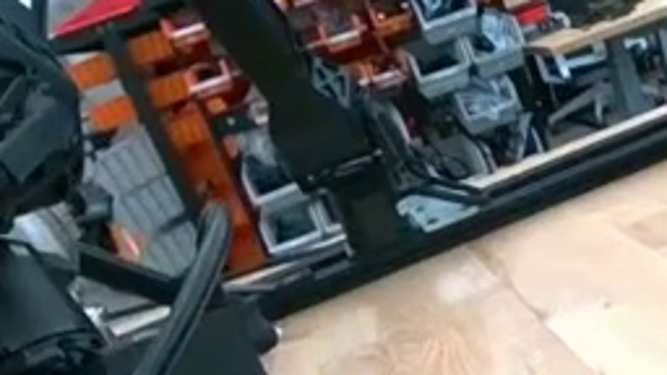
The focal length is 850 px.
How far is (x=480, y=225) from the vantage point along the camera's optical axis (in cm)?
72.5

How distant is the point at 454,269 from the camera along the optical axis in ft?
2.194

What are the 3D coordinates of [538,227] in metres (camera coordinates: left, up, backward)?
(-0.170, -0.032, -0.688)

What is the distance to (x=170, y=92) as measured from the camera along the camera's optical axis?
2749mm

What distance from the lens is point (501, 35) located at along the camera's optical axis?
91.90 inches

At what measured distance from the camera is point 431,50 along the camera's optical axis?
2.332m

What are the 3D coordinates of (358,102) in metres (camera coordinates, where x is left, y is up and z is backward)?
(-0.023, 0.065, -0.693)

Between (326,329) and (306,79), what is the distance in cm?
18.6

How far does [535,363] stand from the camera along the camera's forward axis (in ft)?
1.544

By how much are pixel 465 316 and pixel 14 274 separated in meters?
0.348

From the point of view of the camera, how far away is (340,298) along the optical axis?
71.0cm

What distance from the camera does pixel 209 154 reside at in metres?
2.813

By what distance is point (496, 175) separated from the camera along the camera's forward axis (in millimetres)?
790

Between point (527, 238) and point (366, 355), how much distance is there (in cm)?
18.4

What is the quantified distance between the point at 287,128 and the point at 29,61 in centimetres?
36.3

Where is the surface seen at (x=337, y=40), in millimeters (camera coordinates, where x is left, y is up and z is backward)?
(-23, 364, -2236)
